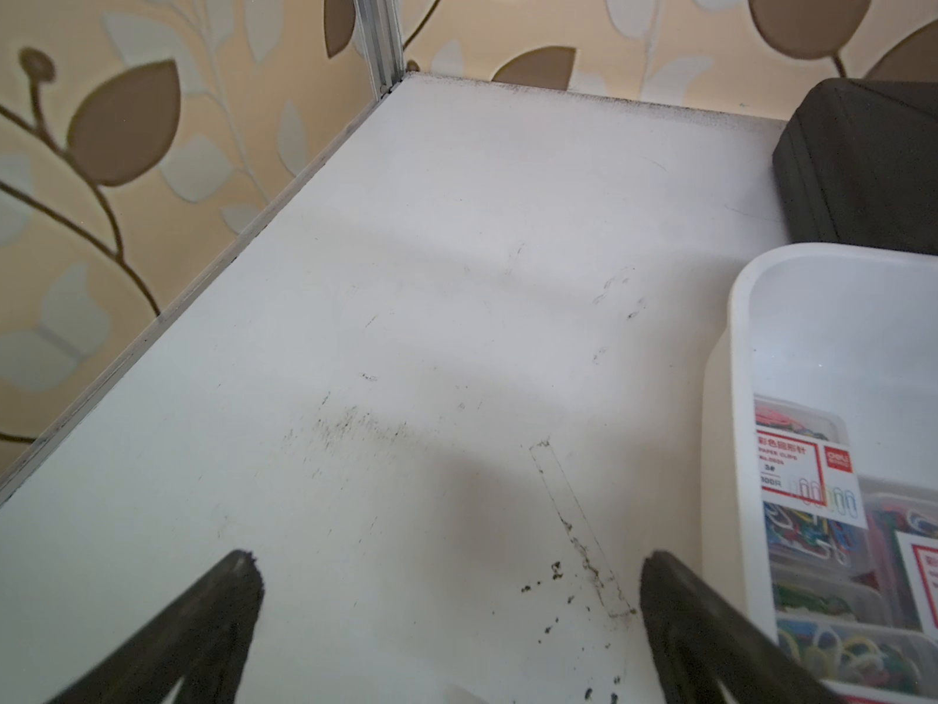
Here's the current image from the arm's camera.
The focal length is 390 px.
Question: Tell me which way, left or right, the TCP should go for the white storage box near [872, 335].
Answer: Right.

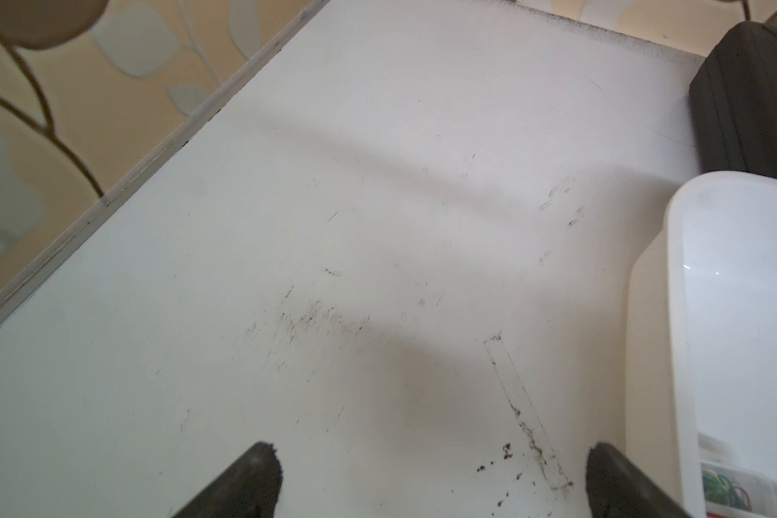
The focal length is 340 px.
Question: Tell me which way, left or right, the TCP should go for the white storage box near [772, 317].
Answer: Right.

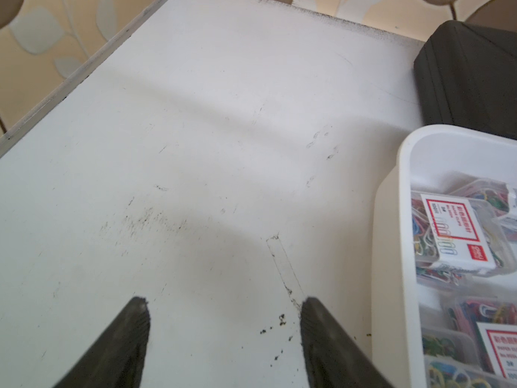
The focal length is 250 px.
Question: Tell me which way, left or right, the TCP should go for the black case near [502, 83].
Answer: Right.

